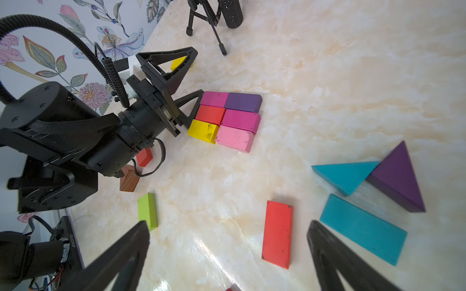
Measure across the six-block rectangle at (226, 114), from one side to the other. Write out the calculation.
True span ~ 8.9 cm
Edges: (219, 143), (232, 92)
Span in pixels = sqrt((232 - 219)**2 + (143 - 92)**2) = 53 px
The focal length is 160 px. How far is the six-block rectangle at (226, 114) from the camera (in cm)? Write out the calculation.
Distance = focal length * true span / span in pixels = 160 * 8.9 / 53 = 26.9 cm
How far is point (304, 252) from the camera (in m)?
0.18
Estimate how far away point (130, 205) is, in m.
0.34
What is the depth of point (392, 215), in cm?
15.8
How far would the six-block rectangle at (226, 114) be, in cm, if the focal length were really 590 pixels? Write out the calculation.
Distance = focal length * true span / span in pixels = 590 * 8.9 / 53 = 99.1 cm
